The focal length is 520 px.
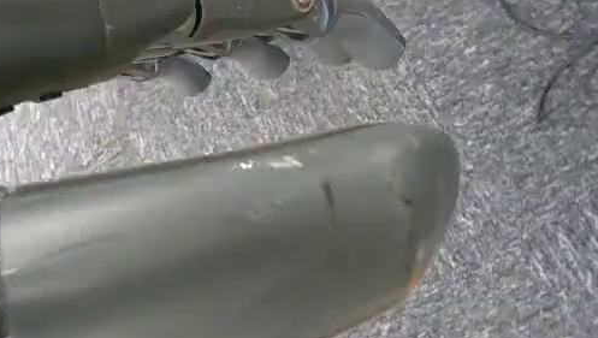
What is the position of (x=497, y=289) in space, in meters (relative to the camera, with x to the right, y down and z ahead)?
(0.213, 0.130, 0.565)

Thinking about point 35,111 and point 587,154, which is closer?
point 587,154

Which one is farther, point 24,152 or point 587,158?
point 24,152

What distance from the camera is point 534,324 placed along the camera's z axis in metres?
0.543

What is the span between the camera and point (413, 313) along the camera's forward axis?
1.958ft

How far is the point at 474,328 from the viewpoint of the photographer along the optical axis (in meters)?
0.566

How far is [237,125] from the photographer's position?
757mm

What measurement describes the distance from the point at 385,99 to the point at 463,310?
0.273m

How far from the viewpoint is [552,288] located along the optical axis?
54.3 centimetres

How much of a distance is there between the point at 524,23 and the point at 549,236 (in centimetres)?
24.9

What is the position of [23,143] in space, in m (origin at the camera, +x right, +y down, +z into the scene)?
(-0.520, -0.048, 0.951)

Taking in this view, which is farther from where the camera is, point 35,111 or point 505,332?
point 35,111

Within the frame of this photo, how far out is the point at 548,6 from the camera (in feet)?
2.009

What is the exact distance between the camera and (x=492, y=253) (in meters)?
0.576

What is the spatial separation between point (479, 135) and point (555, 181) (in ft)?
0.311

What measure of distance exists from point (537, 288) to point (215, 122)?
0.477 m

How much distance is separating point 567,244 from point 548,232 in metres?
0.021

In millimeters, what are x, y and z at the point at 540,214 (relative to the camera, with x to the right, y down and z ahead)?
(258, 49, 565)

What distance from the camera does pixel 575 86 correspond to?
0.580 metres

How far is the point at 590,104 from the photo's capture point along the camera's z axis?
56.9cm
